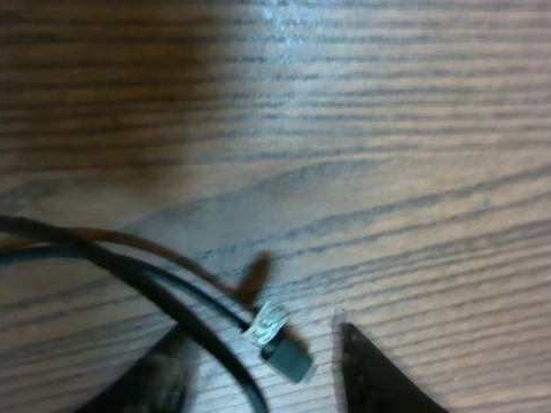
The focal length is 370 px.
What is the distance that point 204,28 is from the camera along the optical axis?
9.5 cm

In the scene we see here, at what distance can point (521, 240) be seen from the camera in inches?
5.60

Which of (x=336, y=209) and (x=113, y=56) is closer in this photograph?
(x=113, y=56)

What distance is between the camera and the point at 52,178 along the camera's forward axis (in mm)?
103

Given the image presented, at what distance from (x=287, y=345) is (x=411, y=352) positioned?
57 millimetres

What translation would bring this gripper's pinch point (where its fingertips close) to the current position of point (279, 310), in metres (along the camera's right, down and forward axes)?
(0.003, 0.004, 0.040)

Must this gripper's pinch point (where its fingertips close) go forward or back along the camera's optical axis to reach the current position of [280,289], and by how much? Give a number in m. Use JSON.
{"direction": "forward", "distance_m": 0.037}

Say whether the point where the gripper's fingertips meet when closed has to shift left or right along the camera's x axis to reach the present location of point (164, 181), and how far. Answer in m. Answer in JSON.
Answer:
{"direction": "left", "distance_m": 0.031}

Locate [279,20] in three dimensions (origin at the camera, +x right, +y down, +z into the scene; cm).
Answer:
(0.1, -4.9, 9.7)

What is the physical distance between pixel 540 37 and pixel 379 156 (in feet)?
0.19

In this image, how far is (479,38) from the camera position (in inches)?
4.26

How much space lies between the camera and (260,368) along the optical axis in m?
0.14

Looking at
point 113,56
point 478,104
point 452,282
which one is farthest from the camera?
point 452,282

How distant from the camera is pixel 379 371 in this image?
67 mm

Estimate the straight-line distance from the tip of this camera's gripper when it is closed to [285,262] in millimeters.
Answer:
36

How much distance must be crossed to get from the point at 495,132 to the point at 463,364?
10.5 cm

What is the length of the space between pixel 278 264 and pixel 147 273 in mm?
43

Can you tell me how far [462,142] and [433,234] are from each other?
3.4 cm

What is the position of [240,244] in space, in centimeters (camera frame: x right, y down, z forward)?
(-1.1, 1.3, 12.2)

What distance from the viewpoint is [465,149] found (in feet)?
0.40

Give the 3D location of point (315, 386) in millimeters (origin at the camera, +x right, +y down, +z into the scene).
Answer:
(16, 75, 155)

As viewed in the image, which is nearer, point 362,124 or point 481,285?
point 362,124

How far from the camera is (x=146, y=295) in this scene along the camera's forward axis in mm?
122

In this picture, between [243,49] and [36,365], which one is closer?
[243,49]

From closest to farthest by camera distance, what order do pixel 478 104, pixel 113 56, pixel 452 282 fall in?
pixel 113 56 → pixel 478 104 → pixel 452 282

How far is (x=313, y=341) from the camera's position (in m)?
0.14

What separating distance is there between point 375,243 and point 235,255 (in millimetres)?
49
